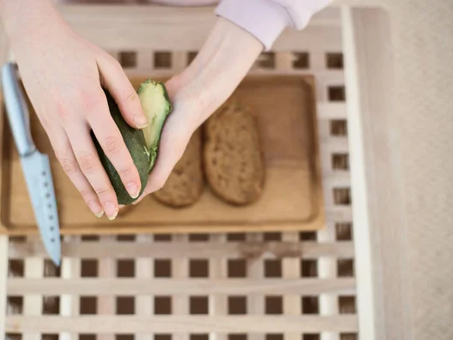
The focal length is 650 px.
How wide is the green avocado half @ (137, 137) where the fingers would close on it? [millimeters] approx. 68 millimetres
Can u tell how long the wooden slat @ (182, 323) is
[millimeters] approx. 400 millimetres
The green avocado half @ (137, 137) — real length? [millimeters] approx. 127 millimetres
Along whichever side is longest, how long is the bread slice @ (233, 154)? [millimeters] approx. 116 millimetres
